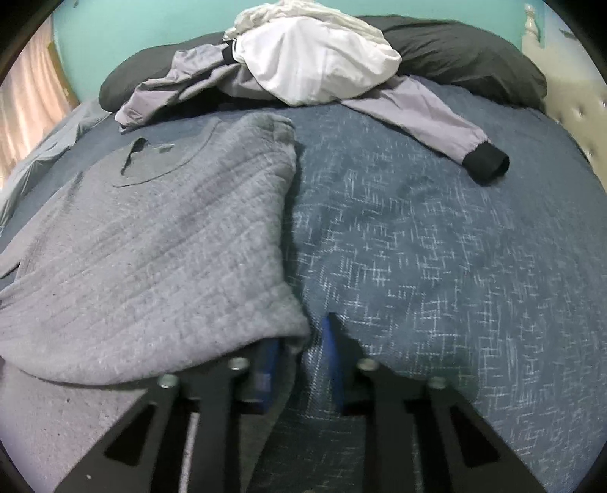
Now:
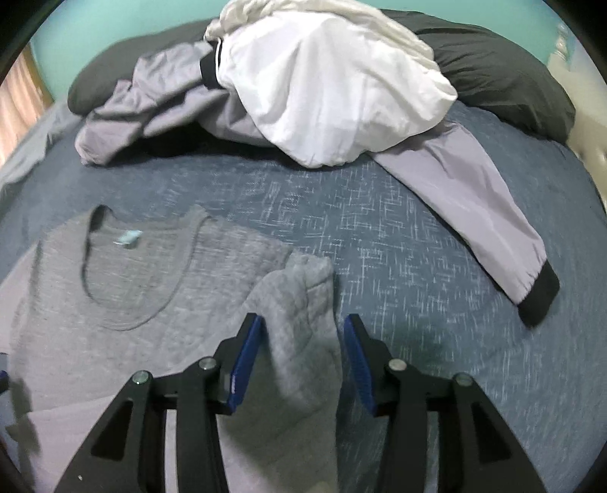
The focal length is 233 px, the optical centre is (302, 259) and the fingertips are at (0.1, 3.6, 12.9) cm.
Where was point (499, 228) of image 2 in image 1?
[437, 123]
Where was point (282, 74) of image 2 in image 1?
[274, 52]
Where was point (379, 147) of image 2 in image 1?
[343, 93]
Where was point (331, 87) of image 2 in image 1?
[303, 56]
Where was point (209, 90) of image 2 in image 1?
[228, 65]
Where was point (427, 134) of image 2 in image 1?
[383, 87]
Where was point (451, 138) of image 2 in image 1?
[401, 86]
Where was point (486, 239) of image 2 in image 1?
[422, 126]
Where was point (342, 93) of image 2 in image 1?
[310, 59]
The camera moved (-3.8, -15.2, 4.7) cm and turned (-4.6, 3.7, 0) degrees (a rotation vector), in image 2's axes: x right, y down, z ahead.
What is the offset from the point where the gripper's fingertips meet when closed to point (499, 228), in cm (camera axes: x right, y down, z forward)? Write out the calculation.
Match in image 1: (437, 123)
Lens distortion: too large to triangulate
Depth by eye ≈ 16.6 cm
Right of the camera ≈ 19.4 cm
Down from the camera ≈ -3.1 cm
From the fingertips = (right, down, depth) − fingertips = (19.4, -3.1, 16.6) − (0.1, 3.6, 12.9) = (19.3, -6.7, 3.7) cm
Between the fingers? no
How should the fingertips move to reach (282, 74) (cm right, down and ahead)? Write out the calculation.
Match in image 1: (274, 52)
Lens distortion: too large to triangulate
Depth by eye ≈ 15.8 cm
Right of the camera ≈ -1.7 cm
Down from the camera ≈ -16.5 cm
From the fingertips = (right, down, depth) − fingertips = (-1.7, -16.5, 15.8) − (0.1, 3.6, 12.9) = (-1.8, -20.1, 2.9) cm
Between the fingers? no
